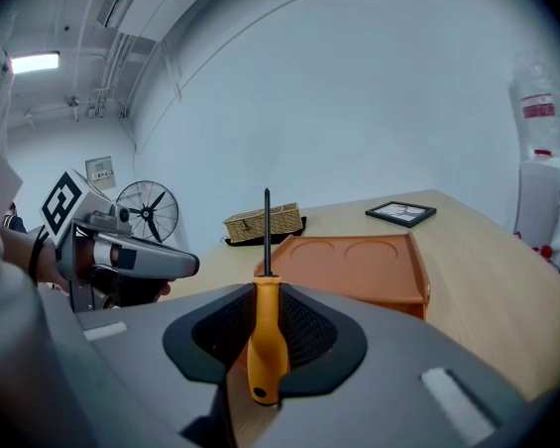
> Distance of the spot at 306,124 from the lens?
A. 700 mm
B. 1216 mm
A.
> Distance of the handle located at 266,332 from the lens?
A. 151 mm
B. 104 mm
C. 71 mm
B.
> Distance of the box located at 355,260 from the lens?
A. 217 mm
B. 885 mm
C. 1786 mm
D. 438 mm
A.
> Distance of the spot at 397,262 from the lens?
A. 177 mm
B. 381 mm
A.
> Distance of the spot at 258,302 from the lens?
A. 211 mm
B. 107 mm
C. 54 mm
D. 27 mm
B.
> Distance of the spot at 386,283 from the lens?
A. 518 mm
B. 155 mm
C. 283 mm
B.
